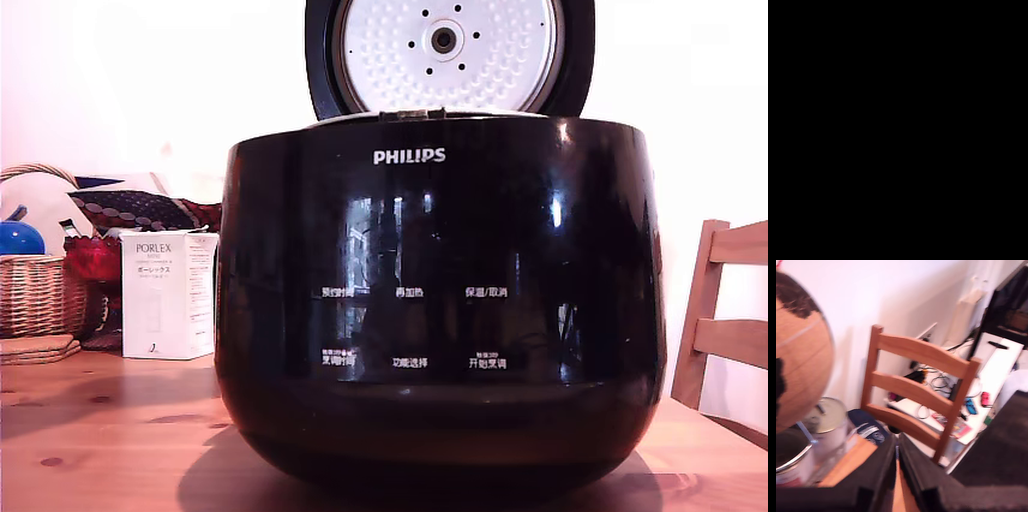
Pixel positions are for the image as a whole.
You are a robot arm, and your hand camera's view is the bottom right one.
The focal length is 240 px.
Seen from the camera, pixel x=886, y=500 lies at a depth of 95 mm.
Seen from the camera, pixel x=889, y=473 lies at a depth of 99 mm.
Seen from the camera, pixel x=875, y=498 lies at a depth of 74 mm.
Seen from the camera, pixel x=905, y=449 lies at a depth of 109 mm.
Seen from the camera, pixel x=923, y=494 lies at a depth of 71 mm.
